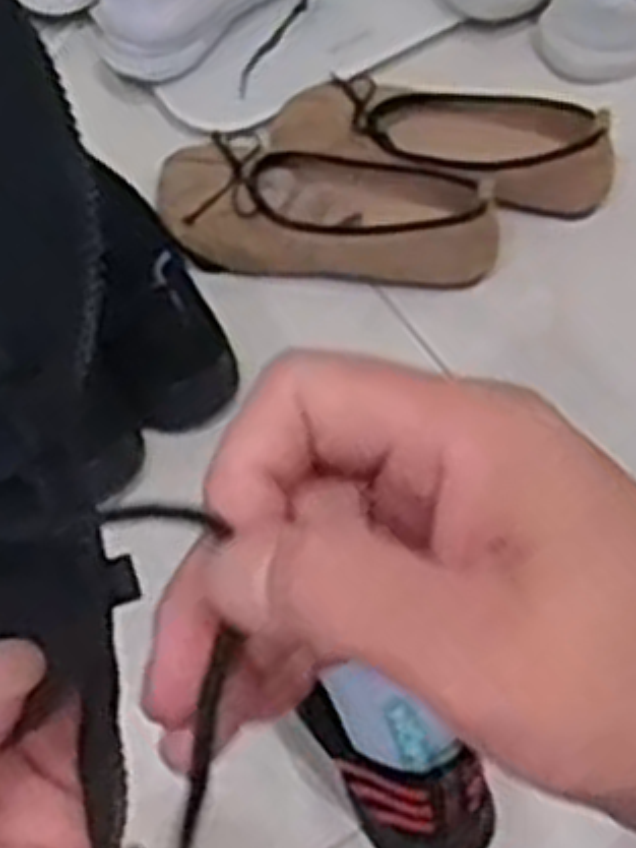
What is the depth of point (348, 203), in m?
1.009
